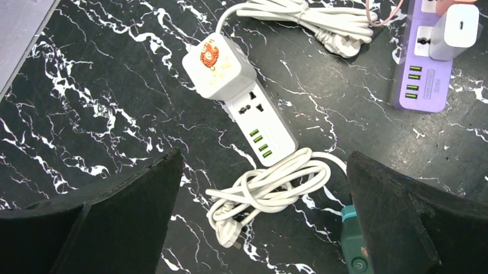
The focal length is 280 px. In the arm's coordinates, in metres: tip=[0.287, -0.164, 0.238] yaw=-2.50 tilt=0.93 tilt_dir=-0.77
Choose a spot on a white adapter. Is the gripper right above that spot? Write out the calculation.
White adapter: at (454, 36)
Where the gripper would land: (299, 142)
Gap right in the picture ≈ 0.155 m
Gap up in the picture ≈ 0.105 m
Picture right, in the arm's axes = (cos(yaw), sin(yaw)) = (cos(-2.50), sin(-2.50)) = (-0.801, -0.598)
Picture up, in the arm's axes = (-sin(yaw), cos(yaw)) = (0.598, -0.801)
Move = gap right × picture right + gap up × picture up = 0.155 × (-0.801, -0.598) + 0.105 × (0.598, -0.801) = (-0.061, -0.177) m
Goal = tip + move = (0.287, -0.164) + (-0.061, -0.177) = (0.226, -0.341) m
Distance to move = √((-0.061)² + (-0.177)²) = 0.187 m
Lined up (within 0.02 m)? 0.187 ≥ 0.02, so no
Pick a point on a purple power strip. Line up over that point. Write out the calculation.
Purple power strip: at (422, 87)
Where the gripper would land: (299, 142)
Gap right in the picture ≈ 0.139 m
Gap up in the picture ≈ 0.063 m
Picture right, in the arm's axes = (cos(yaw), sin(yaw)) = (cos(-2.50), sin(-2.50)) = (-0.801, -0.598)
Picture up, in the arm's axes = (-sin(yaw), cos(yaw)) = (0.598, -0.801)
Move = gap right × picture right + gap up × picture up = 0.139 × (-0.801, -0.598) + 0.063 × (0.598, -0.801) = (-0.074, -0.134) m
Goal = tip + move = (0.287, -0.164) + (-0.074, -0.134) = (0.213, -0.298) m
Distance to move = √((-0.074)² + (-0.134)²) = 0.153 m
Lined up before the move (within 0.02 m)? 0.153 ≥ 0.02, so no
